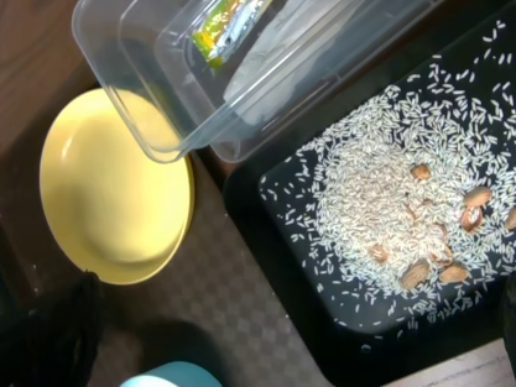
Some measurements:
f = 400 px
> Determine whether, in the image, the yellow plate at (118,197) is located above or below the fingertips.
above
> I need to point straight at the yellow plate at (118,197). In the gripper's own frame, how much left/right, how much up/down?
left by 17.9 centimeters, down by 12.4 centimeters
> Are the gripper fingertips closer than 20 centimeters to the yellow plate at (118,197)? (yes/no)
no
